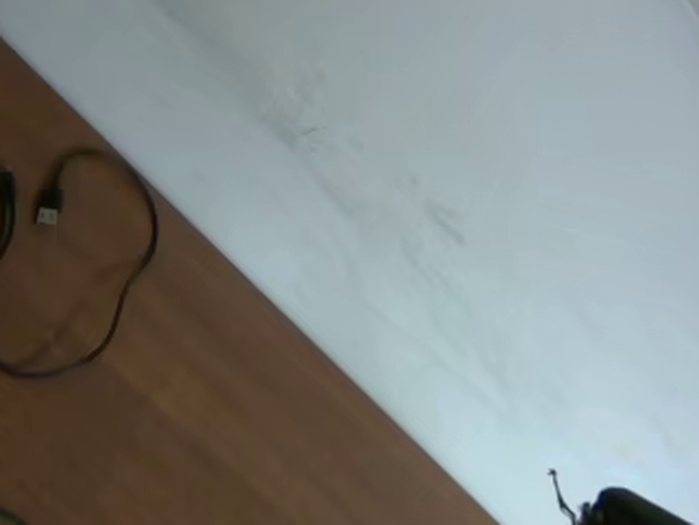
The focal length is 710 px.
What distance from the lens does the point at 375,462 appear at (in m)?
0.62

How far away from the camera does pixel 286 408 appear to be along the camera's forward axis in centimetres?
56.5

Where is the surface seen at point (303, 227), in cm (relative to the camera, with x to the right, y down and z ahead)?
(-3.7, -2.7, 54.4)

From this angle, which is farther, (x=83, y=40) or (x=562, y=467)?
(x=562, y=467)

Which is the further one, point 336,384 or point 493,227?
point 336,384

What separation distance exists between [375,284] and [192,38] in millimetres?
231

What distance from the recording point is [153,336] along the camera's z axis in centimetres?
49.0

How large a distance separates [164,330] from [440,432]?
292 mm

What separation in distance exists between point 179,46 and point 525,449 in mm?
451

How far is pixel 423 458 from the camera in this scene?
67.5cm

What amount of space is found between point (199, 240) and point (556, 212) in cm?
26.6

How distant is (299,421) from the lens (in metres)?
0.57

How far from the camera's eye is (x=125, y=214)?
511mm

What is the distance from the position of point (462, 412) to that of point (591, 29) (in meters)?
0.35

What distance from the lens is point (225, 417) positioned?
1.681 ft

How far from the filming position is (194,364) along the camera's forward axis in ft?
1.67

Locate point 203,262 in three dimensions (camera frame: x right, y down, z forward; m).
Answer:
(-0.117, 0.000, 0.554)

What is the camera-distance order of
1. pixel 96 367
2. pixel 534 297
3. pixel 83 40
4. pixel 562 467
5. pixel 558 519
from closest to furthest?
pixel 96 367 → pixel 83 40 → pixel 534 297 → pixel 562 467 → pixel 558 519

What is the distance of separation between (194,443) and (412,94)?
0.28 meters

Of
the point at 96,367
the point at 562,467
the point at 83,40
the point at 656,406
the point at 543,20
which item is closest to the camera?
the point at 543,20

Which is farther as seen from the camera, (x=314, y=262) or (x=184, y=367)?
(x=314, y=262)

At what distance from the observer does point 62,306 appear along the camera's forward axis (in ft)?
1.45

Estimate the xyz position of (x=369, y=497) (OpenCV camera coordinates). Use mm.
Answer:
(15, 198, 598)
